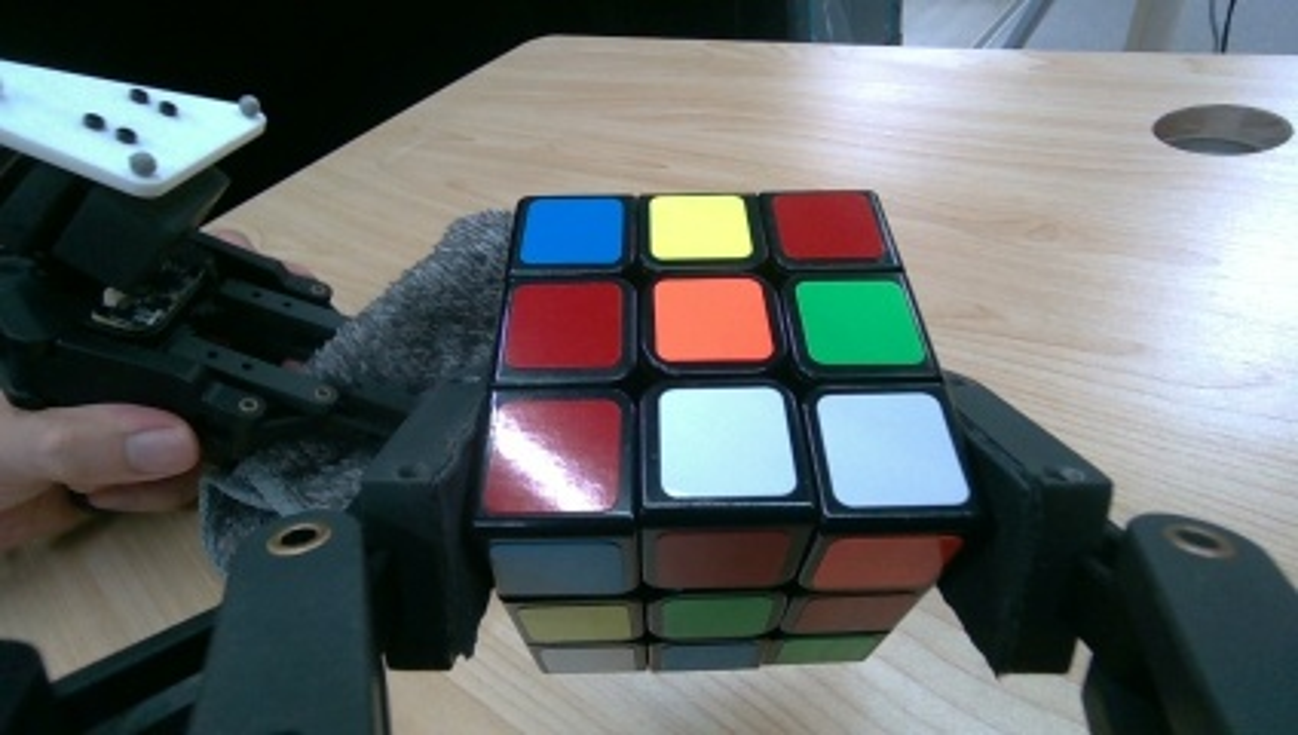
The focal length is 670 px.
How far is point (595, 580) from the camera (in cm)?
8.1
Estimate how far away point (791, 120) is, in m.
0.401
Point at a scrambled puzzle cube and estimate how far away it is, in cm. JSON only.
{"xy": [724, 512], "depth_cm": 7.4}
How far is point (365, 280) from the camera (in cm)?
37.6
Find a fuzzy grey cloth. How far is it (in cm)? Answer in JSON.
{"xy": [420, 335], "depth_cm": 24.1}
